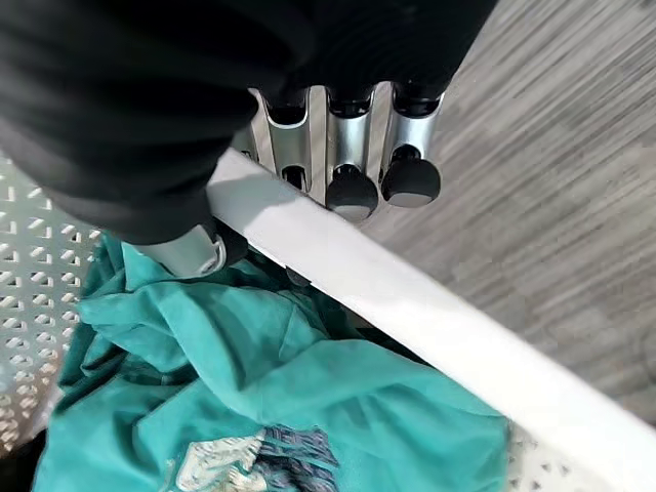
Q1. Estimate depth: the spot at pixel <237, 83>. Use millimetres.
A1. 63 millimeters from the camera.

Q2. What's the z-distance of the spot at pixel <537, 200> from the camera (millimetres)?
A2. Around 617 millimeters.

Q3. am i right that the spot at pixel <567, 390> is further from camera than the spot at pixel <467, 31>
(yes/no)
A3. Yes.

